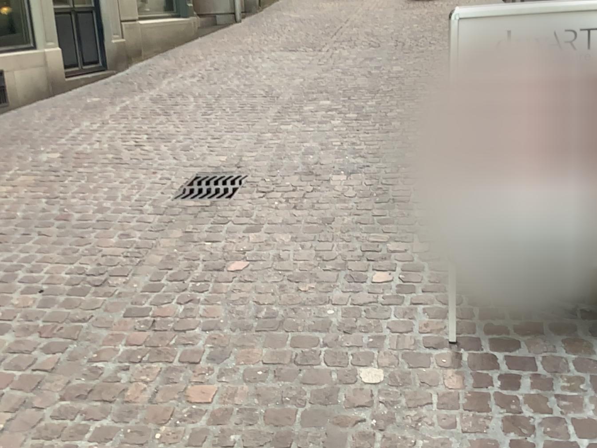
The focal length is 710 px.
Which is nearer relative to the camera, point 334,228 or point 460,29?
point 460,29

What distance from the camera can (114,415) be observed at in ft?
7.54

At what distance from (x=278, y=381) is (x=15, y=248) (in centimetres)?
184

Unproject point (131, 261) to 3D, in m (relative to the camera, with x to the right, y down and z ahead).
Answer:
(-0.80, 0.18, 3.36)

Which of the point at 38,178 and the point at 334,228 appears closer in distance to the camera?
the point at 334,228

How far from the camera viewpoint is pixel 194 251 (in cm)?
342

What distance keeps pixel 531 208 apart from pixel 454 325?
516mm

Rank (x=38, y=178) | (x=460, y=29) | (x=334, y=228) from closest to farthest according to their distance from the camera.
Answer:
(x=460, y=29)
(x=334, y=228)
(x=38, y=178)

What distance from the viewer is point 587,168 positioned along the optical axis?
2.37 meters

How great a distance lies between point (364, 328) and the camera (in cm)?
266

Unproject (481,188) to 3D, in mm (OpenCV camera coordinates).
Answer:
(634, -123, 2462)

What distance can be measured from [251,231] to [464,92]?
1498mm

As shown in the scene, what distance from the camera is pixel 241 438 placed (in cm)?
214

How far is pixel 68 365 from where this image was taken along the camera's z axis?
2.59m

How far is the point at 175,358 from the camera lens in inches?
102

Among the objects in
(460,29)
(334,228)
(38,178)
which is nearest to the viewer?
(460,29)

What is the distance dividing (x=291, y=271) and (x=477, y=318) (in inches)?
34.1

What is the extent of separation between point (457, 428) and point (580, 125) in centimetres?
108

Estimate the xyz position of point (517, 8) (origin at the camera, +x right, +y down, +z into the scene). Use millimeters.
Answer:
(732, -718, 2348)

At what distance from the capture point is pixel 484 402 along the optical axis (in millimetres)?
2205

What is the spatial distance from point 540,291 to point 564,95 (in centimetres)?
80

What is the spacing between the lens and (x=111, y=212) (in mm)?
3979
